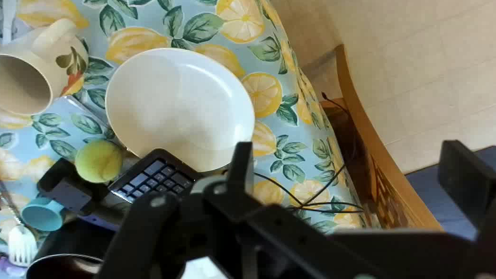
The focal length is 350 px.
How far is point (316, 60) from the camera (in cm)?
131.7
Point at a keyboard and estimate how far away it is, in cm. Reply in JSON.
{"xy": [161, 174], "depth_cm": 56.3}
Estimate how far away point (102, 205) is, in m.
0.633
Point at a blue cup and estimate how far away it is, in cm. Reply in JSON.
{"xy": [44, 213], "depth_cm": 62.6}
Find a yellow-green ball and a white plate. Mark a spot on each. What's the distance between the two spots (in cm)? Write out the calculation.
Yellow-green ball: pixel (98, 159), depth ≈ 51.9 cm
White plate: pixel (178, 102), depth ≈ 53.1 cm
Gap across the image ≈ 14.4 cm
Depth gap = 53.1 - 51.9 = 1.2 cm
Straight-line distance = √(gap across the image² + depth gap²) = √(14.4² + 1.2²) = 14.4 cm
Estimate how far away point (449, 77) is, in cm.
136.6
